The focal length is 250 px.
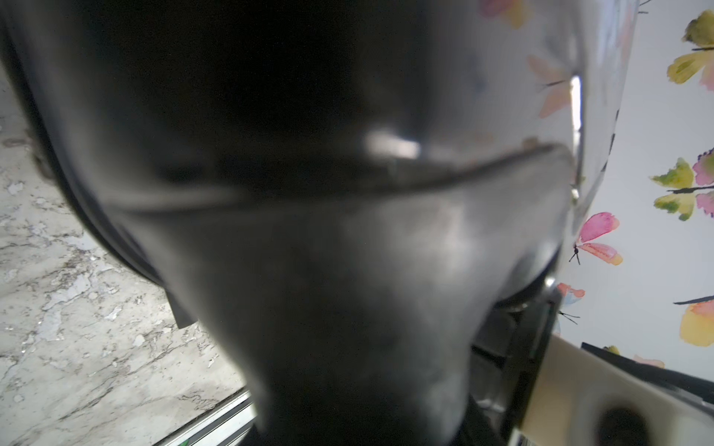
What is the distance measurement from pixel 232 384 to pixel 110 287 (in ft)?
0.51

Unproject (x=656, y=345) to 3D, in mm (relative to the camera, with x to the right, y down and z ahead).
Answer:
(592, 221, 497)

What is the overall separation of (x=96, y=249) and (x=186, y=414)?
0.17 meters

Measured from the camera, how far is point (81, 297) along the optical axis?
180 mm

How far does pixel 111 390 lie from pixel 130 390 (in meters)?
0.01

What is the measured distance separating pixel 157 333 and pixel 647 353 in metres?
0.82

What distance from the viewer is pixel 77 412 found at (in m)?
0.19

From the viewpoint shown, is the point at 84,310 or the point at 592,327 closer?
the point at 84,310

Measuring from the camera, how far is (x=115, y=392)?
8.08 inches

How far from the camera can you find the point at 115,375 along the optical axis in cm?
20.3

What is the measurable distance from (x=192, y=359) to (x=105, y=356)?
64mm

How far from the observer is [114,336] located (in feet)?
0.65

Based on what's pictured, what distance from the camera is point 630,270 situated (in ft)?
1.67

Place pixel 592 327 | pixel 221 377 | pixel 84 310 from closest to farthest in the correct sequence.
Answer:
pixel 84 310
pixel 221 377
pixel 592 327

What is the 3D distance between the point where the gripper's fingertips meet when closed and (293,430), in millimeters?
45

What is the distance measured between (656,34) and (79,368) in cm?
89.9

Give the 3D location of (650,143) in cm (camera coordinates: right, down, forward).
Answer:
(55.3, -14.9, 47.4)

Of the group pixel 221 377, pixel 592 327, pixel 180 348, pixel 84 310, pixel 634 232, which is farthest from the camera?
pixel 592 327

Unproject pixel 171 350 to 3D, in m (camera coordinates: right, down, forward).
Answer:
(-0.172, 0.106, 0.228)

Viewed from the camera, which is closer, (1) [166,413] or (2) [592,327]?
(1) [166,413]

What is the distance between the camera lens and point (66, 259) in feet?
0.56

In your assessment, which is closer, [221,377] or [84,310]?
[84,310]

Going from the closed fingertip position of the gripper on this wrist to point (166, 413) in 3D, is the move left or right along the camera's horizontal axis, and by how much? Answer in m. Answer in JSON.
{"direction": "left", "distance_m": 0.184}

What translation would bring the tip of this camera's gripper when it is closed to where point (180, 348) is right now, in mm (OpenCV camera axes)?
(-167, 55, 137)

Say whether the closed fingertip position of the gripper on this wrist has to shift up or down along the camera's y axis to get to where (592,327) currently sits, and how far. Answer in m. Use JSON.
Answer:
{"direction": "down", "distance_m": 0.158}

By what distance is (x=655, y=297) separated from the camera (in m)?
0.49

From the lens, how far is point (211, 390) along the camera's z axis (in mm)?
262
